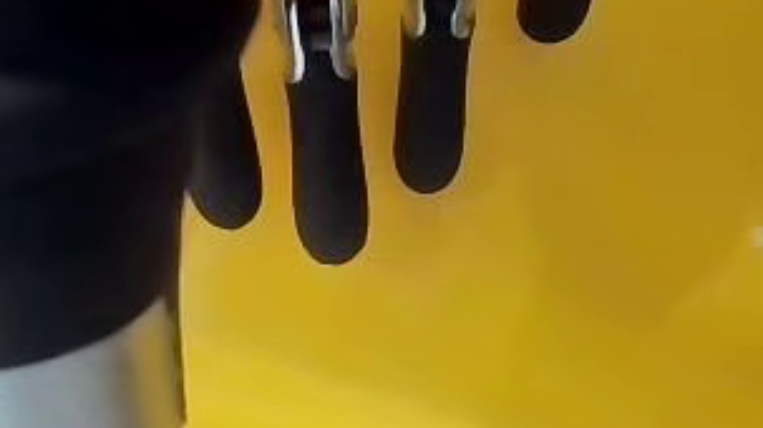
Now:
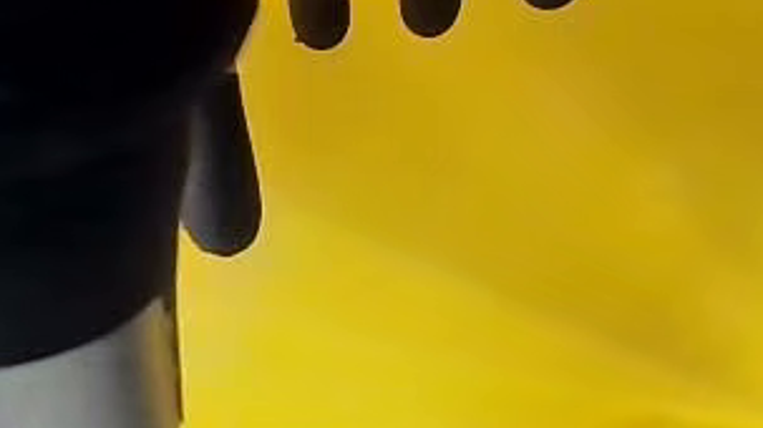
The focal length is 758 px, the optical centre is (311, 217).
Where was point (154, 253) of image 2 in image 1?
on the gripper
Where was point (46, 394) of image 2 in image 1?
on the gripper
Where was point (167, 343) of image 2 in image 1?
on the gripper
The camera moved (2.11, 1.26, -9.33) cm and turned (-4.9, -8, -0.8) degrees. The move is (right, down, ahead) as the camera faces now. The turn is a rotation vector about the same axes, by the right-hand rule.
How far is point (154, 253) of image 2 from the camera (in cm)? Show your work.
In image 1: it moves with the camera, so can't triangulate
Depth by eye ~ 6.7 cm
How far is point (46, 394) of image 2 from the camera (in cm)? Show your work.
In image 1: it moves with the camera, so can't triangulate
Depth by eye ~ 6.5 cm
